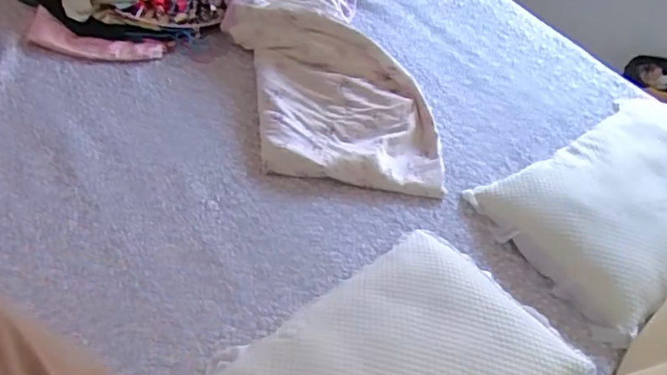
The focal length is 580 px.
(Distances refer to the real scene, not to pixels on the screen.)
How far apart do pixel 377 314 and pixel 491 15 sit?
1.125 metres

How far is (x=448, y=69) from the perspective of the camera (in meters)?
1.618

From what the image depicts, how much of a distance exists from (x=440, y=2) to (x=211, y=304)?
1167 mm

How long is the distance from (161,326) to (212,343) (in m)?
0.105

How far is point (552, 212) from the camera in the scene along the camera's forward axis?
123.8 cm

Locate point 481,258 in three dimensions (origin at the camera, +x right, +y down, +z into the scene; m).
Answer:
(0.319, 0.153, 1.254)

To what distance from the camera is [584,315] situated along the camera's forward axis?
1.171 m

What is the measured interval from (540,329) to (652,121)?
697 mm

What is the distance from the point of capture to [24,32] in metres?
1.512

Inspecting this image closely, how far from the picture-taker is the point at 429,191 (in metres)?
1.347

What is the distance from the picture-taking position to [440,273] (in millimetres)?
1114

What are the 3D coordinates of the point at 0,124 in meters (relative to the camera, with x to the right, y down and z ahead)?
(-0.769, -0.144, 1.333)

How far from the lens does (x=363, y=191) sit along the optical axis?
52.35 inches

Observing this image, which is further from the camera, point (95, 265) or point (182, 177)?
point (182, 177)

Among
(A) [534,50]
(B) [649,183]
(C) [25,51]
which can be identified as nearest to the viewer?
(B) [649,183]

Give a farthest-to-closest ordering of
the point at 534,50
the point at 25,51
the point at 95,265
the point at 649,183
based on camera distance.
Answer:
the point at 534,50 > the point at 25,51 > the point at 649,183 > the point at 95,265

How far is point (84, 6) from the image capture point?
152.3 centimetres

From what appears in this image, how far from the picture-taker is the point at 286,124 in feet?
4.500

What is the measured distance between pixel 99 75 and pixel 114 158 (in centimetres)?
27.1

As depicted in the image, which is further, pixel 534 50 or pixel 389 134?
pixel 534 50

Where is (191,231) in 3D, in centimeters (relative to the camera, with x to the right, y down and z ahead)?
(-29.8, 9.3, 121.3)

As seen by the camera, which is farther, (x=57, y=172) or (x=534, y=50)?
(x=534, y=50)

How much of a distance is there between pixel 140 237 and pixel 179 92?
422 mm
